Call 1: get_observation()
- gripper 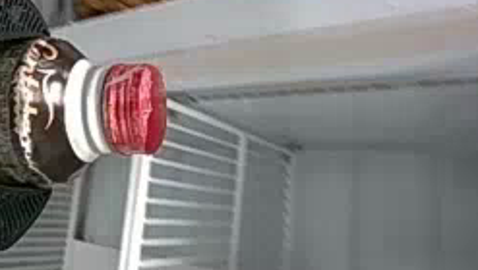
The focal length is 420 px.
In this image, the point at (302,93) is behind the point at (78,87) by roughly 19.4 centimetres.
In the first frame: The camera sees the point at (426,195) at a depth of 55.8 centimetres.
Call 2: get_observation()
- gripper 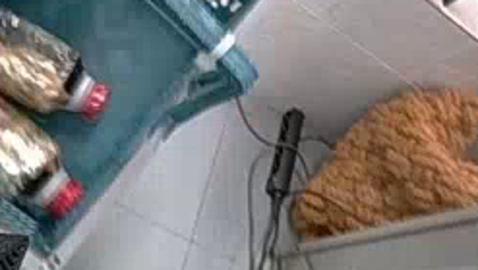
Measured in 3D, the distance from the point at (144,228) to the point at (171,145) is 21.8 centimetres.
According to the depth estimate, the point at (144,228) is 92.1 centimetres from the camera.
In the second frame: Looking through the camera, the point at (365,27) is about 95.4 centimetres away.
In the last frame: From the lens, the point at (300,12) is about 95.4 centimetres away.
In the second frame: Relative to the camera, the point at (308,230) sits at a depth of 109.1 centimetres.
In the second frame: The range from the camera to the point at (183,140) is 106.0 centimetres.
